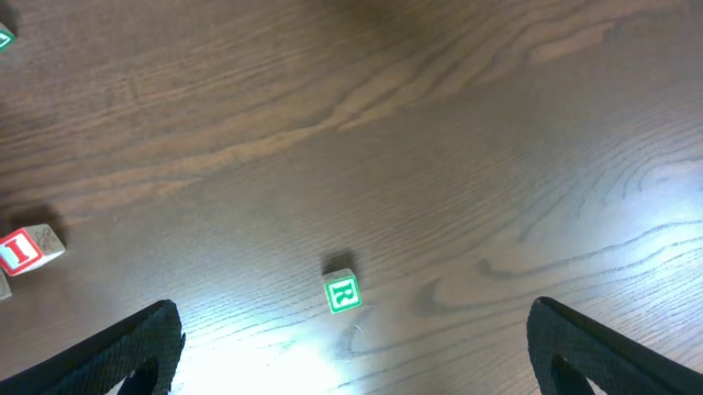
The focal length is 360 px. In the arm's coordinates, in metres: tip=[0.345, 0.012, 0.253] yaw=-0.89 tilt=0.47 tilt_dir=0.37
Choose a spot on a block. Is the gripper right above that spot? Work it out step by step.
Block: at (30, 246)
Spot straight below the gripper: (308, 234)
Gap right in the image ≈ -0.230 m
Gap up in the image ≈ -0.004 m
Image right, in the arm's axes = (cos(yaw), sin(yaw)) = (cos(-0.89), sin(-0.89)) = (0.629, -0.777)
Image up, in the arm's axes = (-sin(yaw), cos(yaw)) = (0.777, 0.629)
Move = gap right · image right + gap up · image up = -0.230 · (0.629, -0.777) + (-0.004) · (0.777, 0.629) = (-0.148, 0.176) m
New position = tip + move = (0.345, 0.012) + (-0.148, 0.176) = (0.197, 0.188) m
Distance to move = √((-0.148)² + 0.176²) = 0.230 m
Lined up (within 0.02 m)? 0.230 ≥ 0.02, so no
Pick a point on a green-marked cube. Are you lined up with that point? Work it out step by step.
Green-marked cube: at (343, 291)
Spot straight below the gripper: (308, 234)
Gap right in the image ≈ 0.031 m
Gap up in the image ≈ -0.051 m
Image right, in the arm's axes = (cos(yaw), sin(yaw)) = (cos(-0.89), sin(-0.89)) = (0.629, -0.777)
Image up, in the arm's axes = (-sin(yaw), cos(yaw)) = (0.777, 0.629)
Move = gap right · image right + gap up · image up = 0.031 · (0.629, -0.777) + (-0.051) · (0.777, 0.629) = (-0.020, -0.056) m
New position = tip + move = (0.345, 0.012) + (-0.020, -0.056) = (0.325, -0.044) m
Distance to move = √((-0.020)² + (-0.056)²) = 0.059 m
Lined up (within 0.02 m)? 0.059 ≥ 0.02, so no
